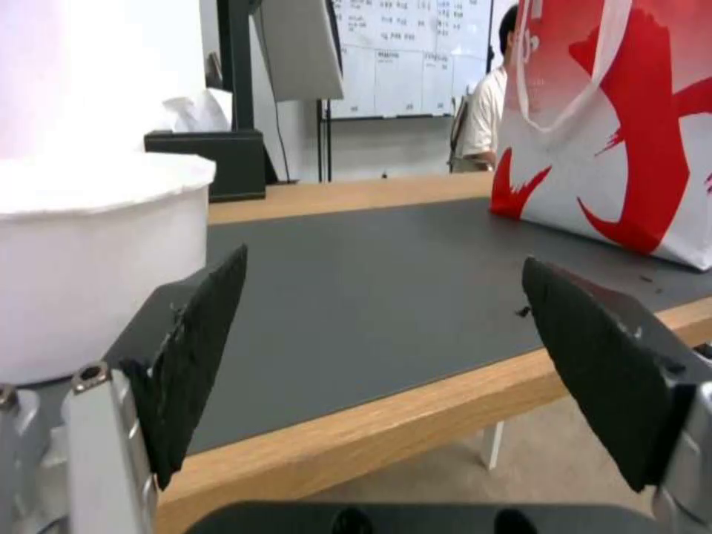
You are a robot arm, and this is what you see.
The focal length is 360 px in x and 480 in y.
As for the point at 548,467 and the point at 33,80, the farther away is the point at 548,467.
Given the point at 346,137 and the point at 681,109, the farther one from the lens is the point at 346,137.
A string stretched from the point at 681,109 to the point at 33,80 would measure 961 millimetres.
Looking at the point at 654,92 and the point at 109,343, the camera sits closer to the point at 109,343.
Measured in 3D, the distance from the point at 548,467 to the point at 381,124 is 2522 millimetres.
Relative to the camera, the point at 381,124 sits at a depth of 3240 millimetres.
